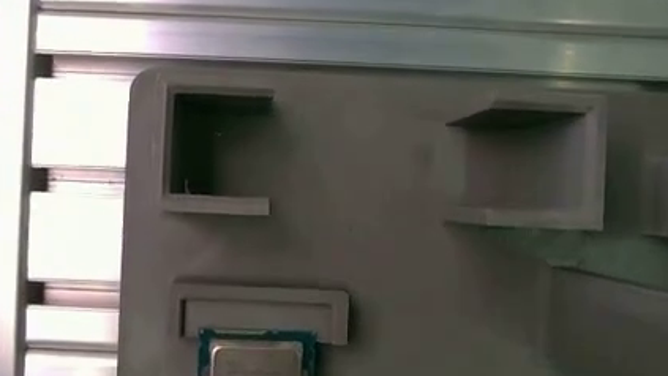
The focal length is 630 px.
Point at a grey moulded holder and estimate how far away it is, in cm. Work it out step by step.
Location: (525, 154)
Edge pixels: (447, 156), (603, 162)
Size in the image = √((603 - 447)² + (162 - 156)²) = 156 px
Real size ≈ 5.0 cm
Distance from the camera = focal length × real size / size in the image = 630 × 5.0 / 156 = 20.2 cm
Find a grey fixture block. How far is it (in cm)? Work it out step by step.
Location: (202, 307)
Edge pixels: (173, 309), (348, 316)
Size in the image = √((348 - 173)² + (316 - 309)²) = 175 px
Real size ≈ 5.6 cm
Distance from the camera = focal length × real size / size in the image = 630 × 5.6 / 175 = 20.2 cm
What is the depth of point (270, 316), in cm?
20.3
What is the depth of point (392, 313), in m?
0.212
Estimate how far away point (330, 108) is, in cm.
21.3
